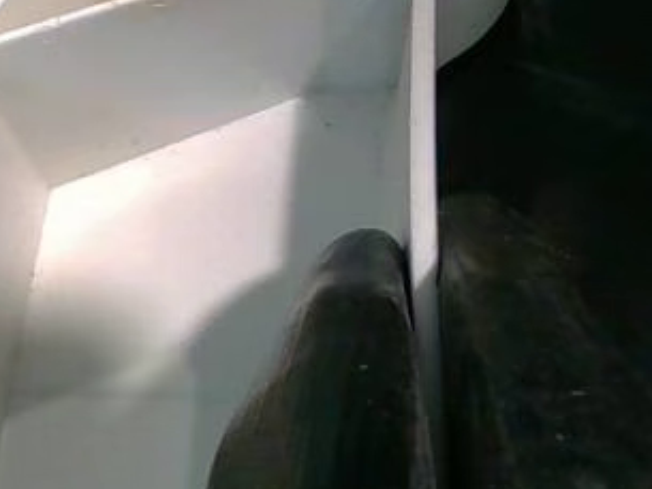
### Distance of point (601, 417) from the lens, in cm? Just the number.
6.3

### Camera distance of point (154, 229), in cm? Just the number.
13.7

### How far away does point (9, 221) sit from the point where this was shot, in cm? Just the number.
13.0

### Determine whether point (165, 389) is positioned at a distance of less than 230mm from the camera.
yes

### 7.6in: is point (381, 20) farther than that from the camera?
no

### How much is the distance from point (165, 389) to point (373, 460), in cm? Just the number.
7.0

